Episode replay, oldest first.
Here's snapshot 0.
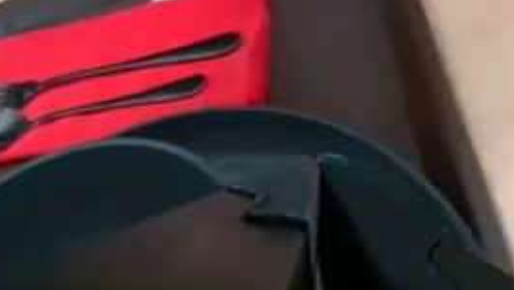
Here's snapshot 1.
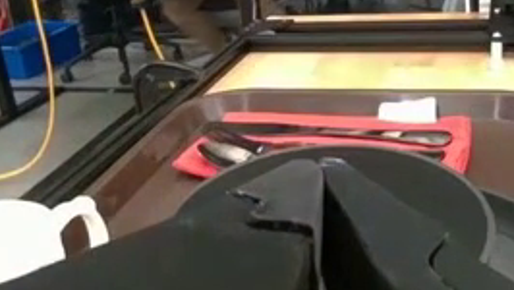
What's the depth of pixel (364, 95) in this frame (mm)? 583mm.
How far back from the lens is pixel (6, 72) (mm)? 3067mm.
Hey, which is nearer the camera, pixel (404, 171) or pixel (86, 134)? Pixel (404, 171).
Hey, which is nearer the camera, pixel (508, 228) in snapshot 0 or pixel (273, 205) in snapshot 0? Pixel (273, 205) in snapshot 0.
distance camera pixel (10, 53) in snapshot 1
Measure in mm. 3268mm.
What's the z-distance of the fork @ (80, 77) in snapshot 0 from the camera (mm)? 394mm.
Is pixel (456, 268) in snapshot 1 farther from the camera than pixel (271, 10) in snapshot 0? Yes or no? No.
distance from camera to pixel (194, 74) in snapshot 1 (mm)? 680mm.
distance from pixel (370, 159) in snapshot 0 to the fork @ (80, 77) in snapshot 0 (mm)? 215mm.
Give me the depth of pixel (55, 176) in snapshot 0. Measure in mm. 240mm.
